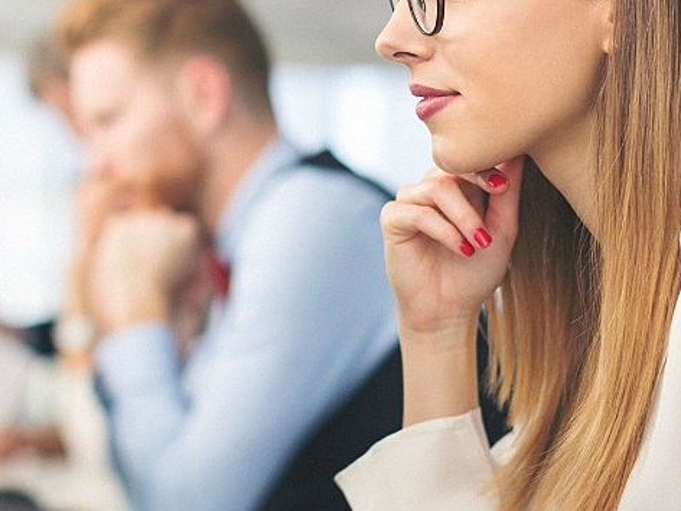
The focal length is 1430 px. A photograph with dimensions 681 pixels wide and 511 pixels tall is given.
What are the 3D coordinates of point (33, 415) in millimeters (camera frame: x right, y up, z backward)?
(-914, -475, -4229)

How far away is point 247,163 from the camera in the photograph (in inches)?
92.2

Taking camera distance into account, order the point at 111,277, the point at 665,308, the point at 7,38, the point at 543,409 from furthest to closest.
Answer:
the point at 7,38
the point at 111,277
the point at 543,409
the point at 665,308

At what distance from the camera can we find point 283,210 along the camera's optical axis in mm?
2007

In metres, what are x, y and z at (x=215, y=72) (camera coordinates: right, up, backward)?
(-0.21, 0.30, -2.33)

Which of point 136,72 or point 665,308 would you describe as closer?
point 665,308

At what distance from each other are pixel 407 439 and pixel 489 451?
0.09 m

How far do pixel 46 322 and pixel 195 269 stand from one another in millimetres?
1632

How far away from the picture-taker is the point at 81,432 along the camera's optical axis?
338cm

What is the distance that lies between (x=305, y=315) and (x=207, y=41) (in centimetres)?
63

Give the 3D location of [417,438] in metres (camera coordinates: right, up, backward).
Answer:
(0.07, -0.16, -1.27)

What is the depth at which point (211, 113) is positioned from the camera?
232cm

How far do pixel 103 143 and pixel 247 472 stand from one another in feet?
3.10

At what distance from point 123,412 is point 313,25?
899cm

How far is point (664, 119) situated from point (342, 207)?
1.03 meters

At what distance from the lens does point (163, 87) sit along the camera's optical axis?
2.36m

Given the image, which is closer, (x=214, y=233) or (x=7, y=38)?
(x=214, y=233)

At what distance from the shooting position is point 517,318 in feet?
4.25

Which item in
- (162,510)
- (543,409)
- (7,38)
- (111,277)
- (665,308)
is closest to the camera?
(665,308)

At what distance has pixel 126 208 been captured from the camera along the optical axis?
2.58m

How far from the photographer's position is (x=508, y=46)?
1.04 m

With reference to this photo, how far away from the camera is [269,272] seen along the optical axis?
1972 millimetres
